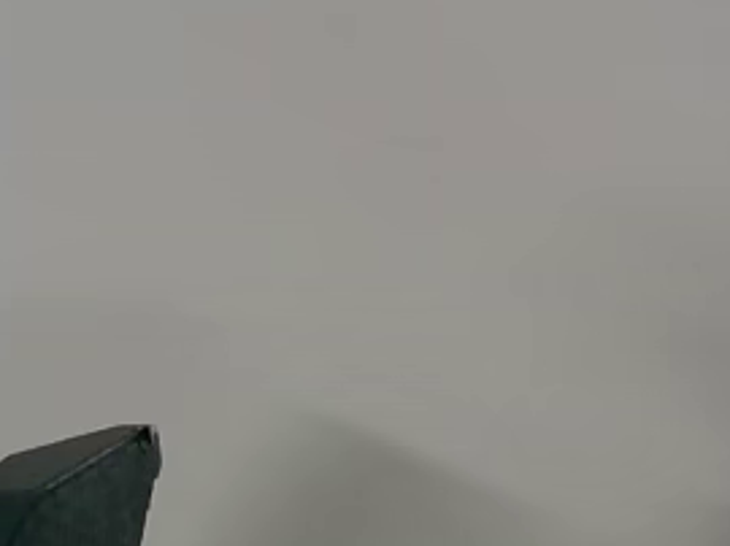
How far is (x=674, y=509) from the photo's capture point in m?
0.112

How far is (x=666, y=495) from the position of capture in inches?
4.47

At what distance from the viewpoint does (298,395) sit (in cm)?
13.5

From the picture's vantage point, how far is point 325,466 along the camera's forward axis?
12.6cm

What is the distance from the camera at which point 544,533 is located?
113 mm

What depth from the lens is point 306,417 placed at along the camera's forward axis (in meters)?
0.132

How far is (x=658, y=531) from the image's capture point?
110 millimetres

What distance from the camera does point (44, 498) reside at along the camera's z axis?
0.243 feet

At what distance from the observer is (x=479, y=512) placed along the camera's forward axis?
0.384 ft
